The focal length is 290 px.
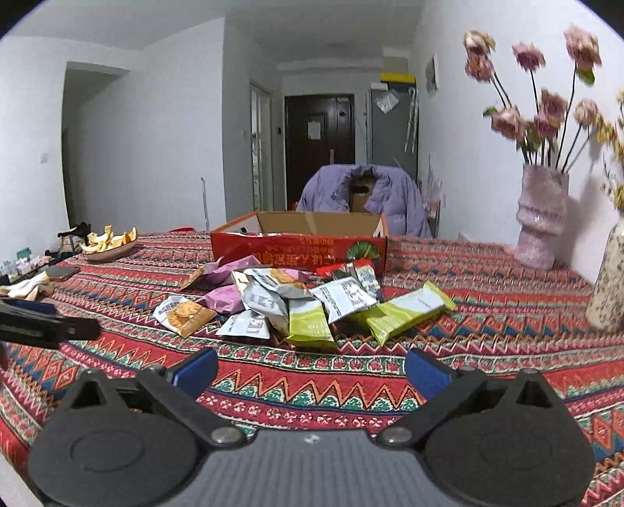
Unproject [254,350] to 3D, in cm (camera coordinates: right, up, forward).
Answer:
(-6.5, -7.5, 31.0)

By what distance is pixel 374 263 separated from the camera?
0.49 meters

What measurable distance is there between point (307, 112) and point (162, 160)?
265.9 cm

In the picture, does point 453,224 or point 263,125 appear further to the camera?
point 263,125

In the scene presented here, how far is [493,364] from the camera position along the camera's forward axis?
265 mm

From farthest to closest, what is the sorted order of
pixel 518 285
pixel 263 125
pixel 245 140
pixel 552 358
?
pixel 263 125
pixel 245 140
pixel 518 285
pixel 552 358

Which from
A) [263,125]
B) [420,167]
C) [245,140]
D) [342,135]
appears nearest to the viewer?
[420,167]

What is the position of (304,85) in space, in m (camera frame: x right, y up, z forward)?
(-0.155, 3.286, 4.063)

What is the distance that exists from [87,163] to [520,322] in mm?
4631

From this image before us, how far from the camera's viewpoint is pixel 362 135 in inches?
170.26

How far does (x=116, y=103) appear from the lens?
2512 mm

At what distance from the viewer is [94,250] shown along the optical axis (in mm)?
635

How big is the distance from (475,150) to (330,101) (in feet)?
12.54

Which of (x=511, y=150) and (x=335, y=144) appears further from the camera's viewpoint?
(x=335, y=144)

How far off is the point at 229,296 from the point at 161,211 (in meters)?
3.24

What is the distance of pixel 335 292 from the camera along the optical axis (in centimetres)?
36.0

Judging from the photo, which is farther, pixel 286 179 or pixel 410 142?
pixel 286 179

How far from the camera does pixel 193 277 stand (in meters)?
0.44

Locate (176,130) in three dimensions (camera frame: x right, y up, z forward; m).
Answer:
(-1.501, 1.650, 2.598)

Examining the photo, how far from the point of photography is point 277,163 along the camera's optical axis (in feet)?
14.59

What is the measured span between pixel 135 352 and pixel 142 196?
345.3 cm

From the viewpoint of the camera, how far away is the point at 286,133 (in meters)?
4.50

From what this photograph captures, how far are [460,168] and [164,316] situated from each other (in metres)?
1.68
